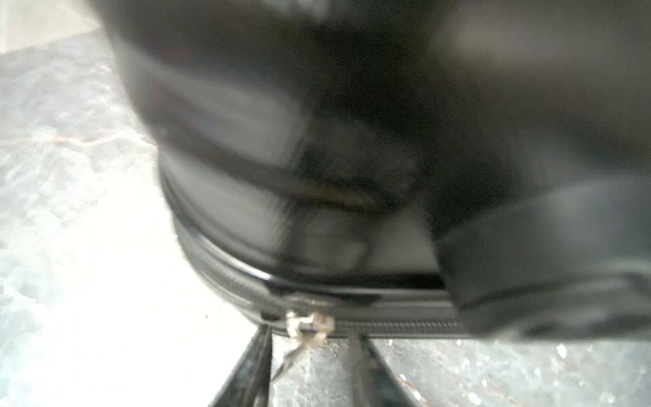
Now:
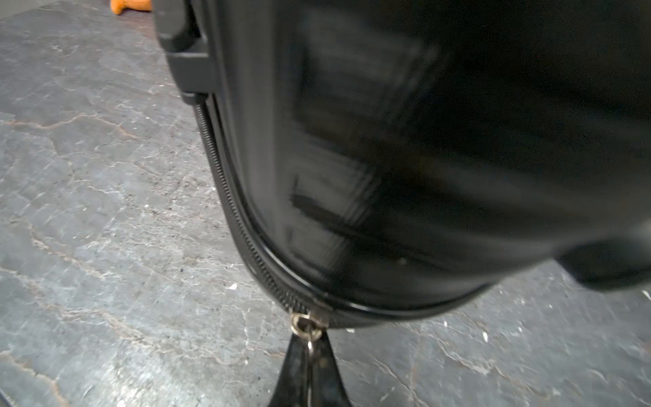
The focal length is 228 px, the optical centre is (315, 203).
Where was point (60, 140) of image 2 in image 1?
[97, 159]
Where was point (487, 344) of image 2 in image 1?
out of view
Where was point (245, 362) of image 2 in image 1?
out of view
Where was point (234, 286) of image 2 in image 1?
hidden
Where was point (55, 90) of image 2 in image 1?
[97, 108]
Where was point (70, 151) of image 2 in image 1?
[102, 170]
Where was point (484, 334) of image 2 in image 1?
out of view
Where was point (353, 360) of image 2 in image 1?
out of view
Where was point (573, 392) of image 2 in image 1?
out of view
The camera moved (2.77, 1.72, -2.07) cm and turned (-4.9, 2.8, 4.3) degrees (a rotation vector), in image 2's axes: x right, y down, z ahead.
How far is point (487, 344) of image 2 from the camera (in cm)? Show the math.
In image 1: out of view, so can't triangulate
Depth ≈ 18.4 cm
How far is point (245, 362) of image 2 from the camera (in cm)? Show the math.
In image 1: out of view, so can't triangulate
Depth ≈ 16.3 cm
